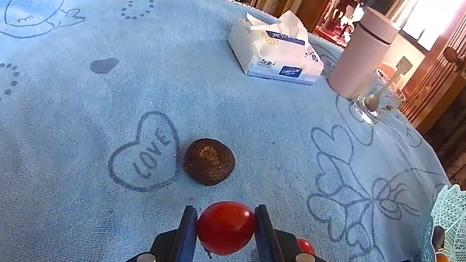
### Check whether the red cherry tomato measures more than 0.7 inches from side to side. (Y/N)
Y

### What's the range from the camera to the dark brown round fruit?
7.4 inches

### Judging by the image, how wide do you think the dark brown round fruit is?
1.5 inches

